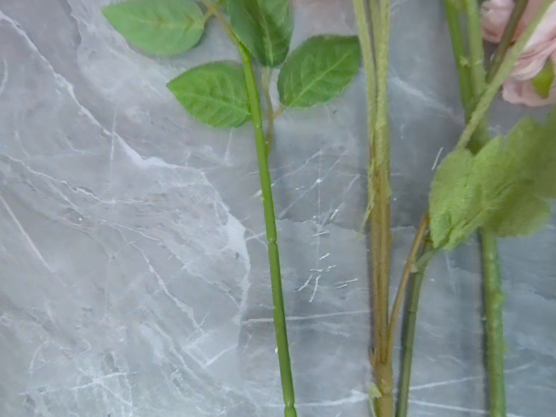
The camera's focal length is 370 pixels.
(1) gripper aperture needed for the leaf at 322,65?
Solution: 1.5 in
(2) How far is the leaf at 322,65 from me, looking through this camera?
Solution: 7.4 in
